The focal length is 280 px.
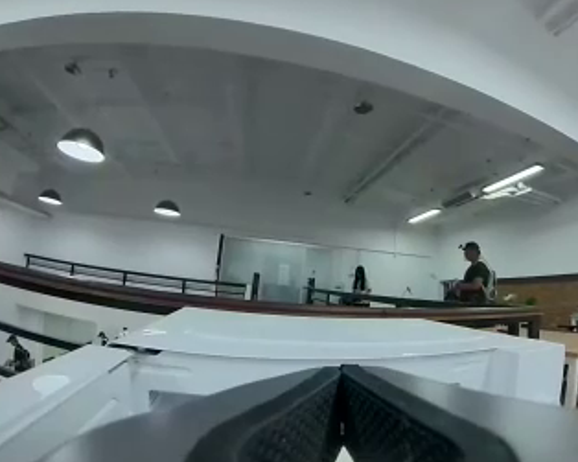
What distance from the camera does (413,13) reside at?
1.276 meters

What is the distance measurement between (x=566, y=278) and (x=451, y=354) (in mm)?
5225

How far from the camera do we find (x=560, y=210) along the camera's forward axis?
11.090ft

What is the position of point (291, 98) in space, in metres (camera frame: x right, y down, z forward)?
(0.003, -1.630, 3.225)

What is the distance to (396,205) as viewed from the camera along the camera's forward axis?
18.215 ft

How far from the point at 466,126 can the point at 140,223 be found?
574.9 centimetres

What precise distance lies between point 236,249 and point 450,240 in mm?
4524

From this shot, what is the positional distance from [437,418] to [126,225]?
19.928 ft

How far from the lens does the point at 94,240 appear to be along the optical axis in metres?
5.083

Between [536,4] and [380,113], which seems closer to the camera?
[536,4]

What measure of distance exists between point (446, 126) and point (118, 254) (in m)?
5.994

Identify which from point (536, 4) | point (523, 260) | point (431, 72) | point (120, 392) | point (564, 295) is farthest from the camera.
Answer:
point (523, 260)

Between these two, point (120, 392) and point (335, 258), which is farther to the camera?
point (335, 258)

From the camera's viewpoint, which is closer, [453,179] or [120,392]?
[120,392]

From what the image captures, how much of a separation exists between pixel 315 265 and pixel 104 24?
4983mm

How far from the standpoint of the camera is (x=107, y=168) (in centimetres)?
516.8

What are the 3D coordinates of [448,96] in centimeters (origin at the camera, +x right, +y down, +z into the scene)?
(88.5, -77.4, 131.7)

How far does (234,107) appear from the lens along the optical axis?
3.500 meters

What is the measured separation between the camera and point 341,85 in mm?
2880

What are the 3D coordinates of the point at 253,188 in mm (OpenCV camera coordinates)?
(-722, -837, 5508)

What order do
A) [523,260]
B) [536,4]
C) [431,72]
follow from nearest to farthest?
[431,72] → [536,4] → [523,260]

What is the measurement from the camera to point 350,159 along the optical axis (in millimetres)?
4405

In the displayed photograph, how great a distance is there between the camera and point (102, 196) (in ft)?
16.835
